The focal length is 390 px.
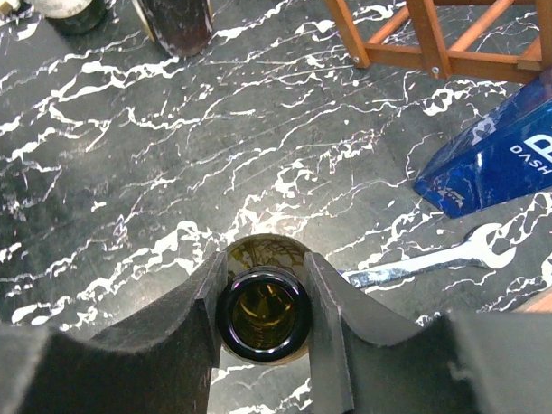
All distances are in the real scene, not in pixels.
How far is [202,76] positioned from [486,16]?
291mm

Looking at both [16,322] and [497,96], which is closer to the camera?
[16,322]

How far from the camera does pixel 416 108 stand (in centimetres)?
44.5

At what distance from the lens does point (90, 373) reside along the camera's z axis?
0.126 ft

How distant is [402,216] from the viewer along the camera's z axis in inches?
16.56

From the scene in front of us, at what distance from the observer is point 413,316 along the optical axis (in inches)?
15.79

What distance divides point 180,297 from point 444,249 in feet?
1.23

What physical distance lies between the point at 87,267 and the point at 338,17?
1.198ft

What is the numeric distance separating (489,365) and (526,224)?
468mm

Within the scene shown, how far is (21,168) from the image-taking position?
414 mm

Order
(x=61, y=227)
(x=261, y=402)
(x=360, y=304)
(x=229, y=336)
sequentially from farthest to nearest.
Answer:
(x=61, y=227)
(x=261, y=402)
(x=229, y=336)
(x=360, y=304)

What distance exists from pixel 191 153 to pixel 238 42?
14.2cm

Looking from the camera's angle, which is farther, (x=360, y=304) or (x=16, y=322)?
(x=16, y=322)

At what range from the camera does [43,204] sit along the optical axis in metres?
0.41

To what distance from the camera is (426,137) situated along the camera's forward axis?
1.441 ft

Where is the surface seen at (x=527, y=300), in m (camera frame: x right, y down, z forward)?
(0.262, 0.098, 0.408)

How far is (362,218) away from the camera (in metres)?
0.42

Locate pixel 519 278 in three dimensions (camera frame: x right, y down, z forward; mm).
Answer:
(257, 76, 413)

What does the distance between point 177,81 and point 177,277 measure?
0.22 m

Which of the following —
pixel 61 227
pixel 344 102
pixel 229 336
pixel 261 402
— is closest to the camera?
pixel 229 336

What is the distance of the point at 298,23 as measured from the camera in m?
0.46

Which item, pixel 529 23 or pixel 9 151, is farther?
pixel 529 23

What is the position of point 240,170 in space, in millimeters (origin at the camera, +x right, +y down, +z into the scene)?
(-38, -39, 423)
